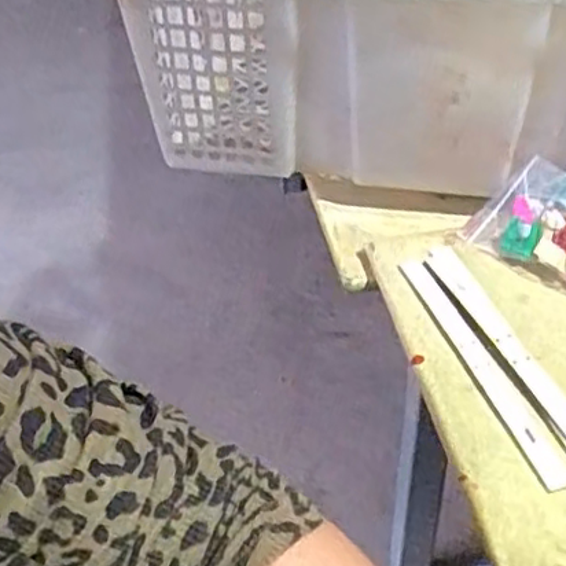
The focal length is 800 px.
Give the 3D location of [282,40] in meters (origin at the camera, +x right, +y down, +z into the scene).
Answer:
(0.000, -0.167, 0.554)

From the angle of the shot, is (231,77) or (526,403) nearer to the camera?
(526,403)

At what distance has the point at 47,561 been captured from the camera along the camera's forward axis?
0.28 meters

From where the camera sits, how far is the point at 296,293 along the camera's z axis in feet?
5.53

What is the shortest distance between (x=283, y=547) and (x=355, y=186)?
389mm

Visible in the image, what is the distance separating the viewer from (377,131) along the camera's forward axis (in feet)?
1.95

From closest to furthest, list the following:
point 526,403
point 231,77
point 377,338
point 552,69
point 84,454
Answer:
point 84,454
point 526,403
point 552,69
point 231,77
point 377,338

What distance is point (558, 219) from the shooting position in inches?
21.39

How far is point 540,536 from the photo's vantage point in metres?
0.40

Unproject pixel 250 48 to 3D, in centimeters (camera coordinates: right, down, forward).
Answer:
(-2.3, -16.5, 56.5)

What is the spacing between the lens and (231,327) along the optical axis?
64.61 inches

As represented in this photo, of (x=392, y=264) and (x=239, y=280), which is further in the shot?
(x=239, y=280)

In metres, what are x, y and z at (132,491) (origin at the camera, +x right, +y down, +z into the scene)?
(-0.054, 0.075, 0.285)

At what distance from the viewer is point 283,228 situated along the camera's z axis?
180.9cm

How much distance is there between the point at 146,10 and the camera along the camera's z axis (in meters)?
0.56

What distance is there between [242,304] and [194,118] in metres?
1.07

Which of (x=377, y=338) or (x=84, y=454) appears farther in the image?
(x=377, y=338)

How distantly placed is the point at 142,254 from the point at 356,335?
60.6 centimetres

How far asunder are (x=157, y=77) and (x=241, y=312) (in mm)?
1074

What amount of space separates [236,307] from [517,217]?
3.729 ft

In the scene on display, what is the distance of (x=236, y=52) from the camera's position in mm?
568

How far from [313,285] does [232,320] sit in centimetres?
18.7

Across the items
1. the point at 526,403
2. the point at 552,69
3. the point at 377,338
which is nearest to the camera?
the point at 526,403
